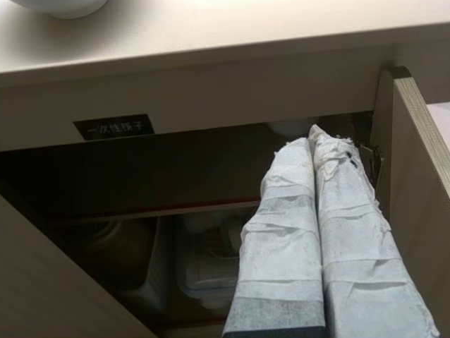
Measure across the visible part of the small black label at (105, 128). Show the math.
True size ≈ 6.4 cm
Edges: (79, 131), (151, 124)
Apparent size = √((151 - 79)² + (131 - 124)²) = 72 px
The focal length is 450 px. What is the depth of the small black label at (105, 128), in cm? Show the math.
Depth = focal length · true size / apparent size = 450 · 6.4 / 72 = 40.0 cm
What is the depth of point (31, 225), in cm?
50.7
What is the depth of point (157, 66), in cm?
32.9
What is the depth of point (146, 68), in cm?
32.9
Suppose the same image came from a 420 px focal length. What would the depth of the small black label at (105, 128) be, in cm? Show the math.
Depth = focal length · true size / apparent size = 420 · 6.4 / 72 = 37.3 cm
